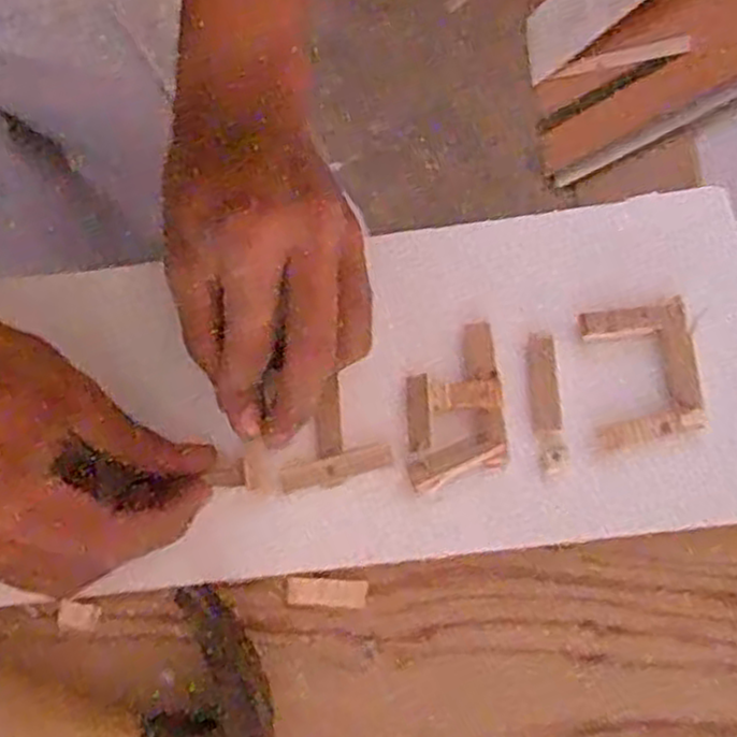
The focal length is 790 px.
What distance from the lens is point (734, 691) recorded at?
32.1 centimetres

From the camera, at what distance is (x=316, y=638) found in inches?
13.39

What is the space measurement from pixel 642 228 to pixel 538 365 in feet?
0.260

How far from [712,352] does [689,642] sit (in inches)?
4.65

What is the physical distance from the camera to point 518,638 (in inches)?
13.20

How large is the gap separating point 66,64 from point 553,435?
34.4 cm

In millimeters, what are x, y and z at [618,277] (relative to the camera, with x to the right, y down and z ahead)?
(110, -40, 346)

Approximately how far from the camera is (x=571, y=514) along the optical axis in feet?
1.089

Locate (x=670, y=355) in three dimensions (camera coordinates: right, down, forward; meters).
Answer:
(0.128, -0.006, 0.336)

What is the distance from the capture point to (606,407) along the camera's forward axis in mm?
336

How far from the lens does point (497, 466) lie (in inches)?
13.32

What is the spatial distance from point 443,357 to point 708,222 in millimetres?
133

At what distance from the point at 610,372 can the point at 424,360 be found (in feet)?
0.260

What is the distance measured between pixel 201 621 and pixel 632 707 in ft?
0.585

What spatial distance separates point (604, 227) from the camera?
35.4 centimetres

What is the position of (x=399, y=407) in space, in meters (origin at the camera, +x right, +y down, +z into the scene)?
(0.013, 0.017, 0.345)

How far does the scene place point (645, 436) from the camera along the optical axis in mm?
331

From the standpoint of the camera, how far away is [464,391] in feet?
1.130
